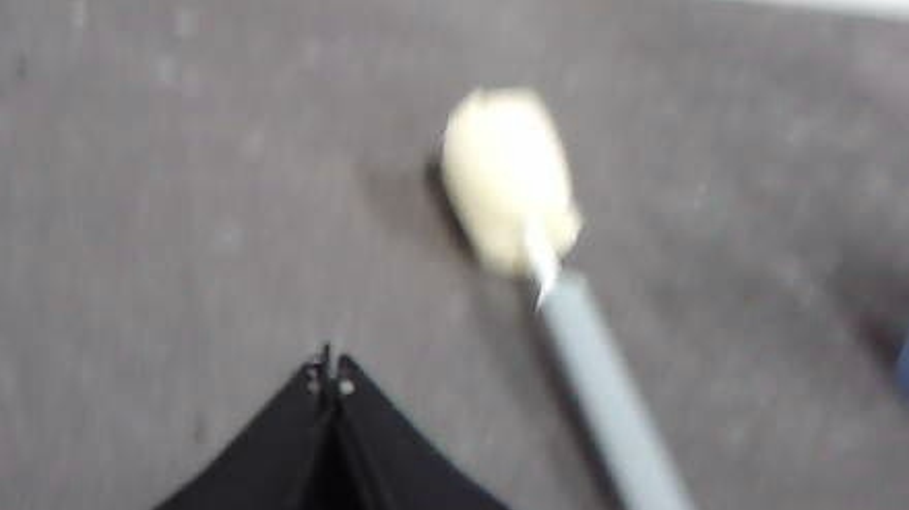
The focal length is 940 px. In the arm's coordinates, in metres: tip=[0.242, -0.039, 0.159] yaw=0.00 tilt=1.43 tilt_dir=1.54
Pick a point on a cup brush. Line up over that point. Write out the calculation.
Cup brush: pixel (562, 300)
Where the gripper would land: below the picture
Gap right in the picture ≈ 0.119 m
Gap up in the picture ≈ 0.212 m
Picture right, in the arm's axes = (cos(yaw), sin(yaw)) = (cos(0.00), sin(0.00)) = (1.000, 0.000)
Picture up, in the arm's axes = (-sin(yaw), cos(yaw)) = (0.000, 1.000)
Move = gap right × picture right + gap up × picture up = 0.119 × (1.000, 0.000) + 0.212 × (0.000, 1.000) = (0.119, 0.212) m
Goal = tip + move = (0.242, -0.039) + (0.119, 0.212) = (0.361, 0.173) m
Length of the move = √(0.119² + 0.212²) = 0.243 m
Lined up to begin with (within 0.02 m)? 0.243 ≥ 0.02, so no
